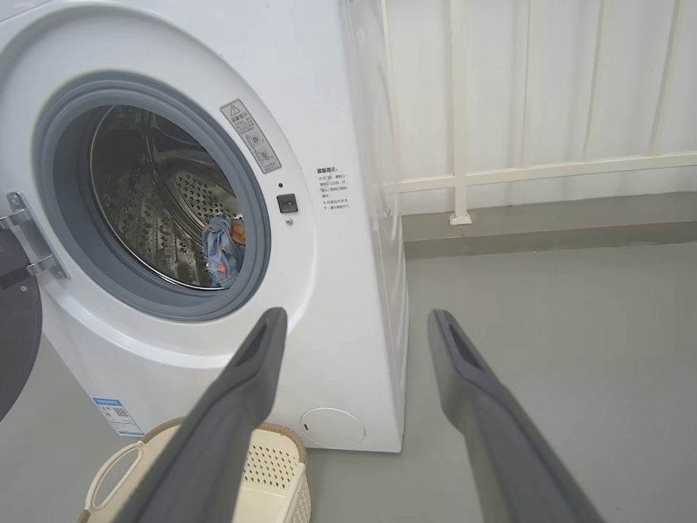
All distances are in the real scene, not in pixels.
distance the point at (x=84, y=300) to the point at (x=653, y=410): 92 centimetres
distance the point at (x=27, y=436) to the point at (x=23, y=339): 47 centimetres
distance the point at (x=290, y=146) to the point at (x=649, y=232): 109 centimetres
